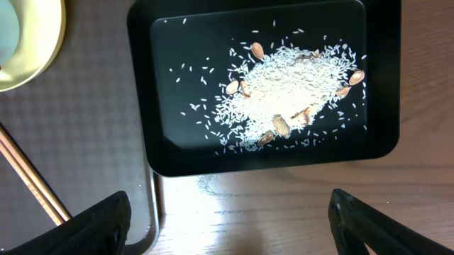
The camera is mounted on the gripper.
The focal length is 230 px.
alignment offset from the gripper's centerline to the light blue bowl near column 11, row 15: Left by 24.2 cm, up by 7.8 cm.
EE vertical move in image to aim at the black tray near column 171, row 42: Up.
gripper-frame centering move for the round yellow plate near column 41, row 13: Left by 20.7 cm, up by 8.0 cm.
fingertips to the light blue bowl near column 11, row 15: 33.1 cm.
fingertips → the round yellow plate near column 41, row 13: 30.6 cm.
